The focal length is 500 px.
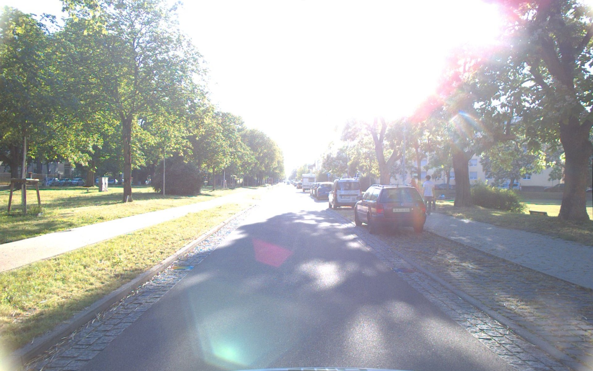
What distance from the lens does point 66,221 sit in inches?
605

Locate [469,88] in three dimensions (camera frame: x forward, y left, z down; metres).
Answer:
(17.20, -5.80, -3.07)

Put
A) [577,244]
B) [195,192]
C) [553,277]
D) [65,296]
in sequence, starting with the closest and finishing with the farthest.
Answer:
1. [65,296]
2. [553,277]
3. [577,244]
4. [195,192]

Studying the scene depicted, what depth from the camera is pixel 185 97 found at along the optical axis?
2363 cm

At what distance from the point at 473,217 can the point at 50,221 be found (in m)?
15.2

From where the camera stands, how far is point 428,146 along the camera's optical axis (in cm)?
3436

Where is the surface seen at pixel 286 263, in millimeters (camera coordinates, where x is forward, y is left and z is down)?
(9685, 295, 1495)

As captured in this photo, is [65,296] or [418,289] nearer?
[65,296]

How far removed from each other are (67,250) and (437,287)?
23.3 ft

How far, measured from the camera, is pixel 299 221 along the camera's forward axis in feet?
65.0

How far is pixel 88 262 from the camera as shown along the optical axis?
8.76 meters

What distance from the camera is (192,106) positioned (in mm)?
25609

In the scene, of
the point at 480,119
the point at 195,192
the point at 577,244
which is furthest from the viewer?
the point at 195,192

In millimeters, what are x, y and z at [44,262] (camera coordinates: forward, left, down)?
(8387, 4328, 1282)

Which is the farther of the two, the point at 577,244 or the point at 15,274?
the point at 577,244

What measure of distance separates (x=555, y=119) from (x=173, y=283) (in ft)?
35.4

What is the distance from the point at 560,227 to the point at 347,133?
30.5 meters

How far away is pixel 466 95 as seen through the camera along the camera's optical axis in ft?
55.4

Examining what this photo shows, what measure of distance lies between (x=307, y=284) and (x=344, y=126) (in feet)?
122

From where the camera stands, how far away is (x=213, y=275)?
27.9ft

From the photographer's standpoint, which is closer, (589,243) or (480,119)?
(589,243)

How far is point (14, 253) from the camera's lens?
9.34 metres

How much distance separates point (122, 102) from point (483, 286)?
1970cm
